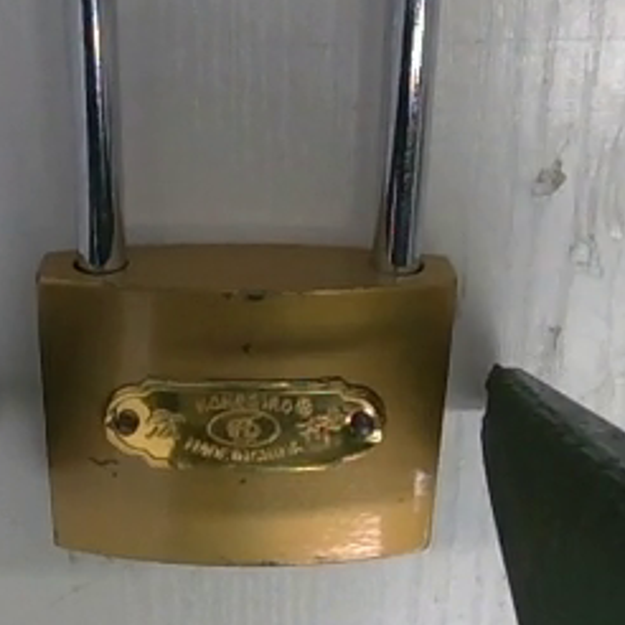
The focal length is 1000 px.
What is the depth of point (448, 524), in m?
0.161
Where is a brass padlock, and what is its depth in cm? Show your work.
Location: (242, 395)
Edge pixels: (82, 123), (425, 123)
Apparent size = 425 - 82 = 343 px
Actual size ≈ 4.6 cm
Distance = focal length × actual size / apparent size = 1000 × 4.6 / 343 = 13.4 cm
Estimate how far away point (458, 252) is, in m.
0.143
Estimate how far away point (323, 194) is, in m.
0.139
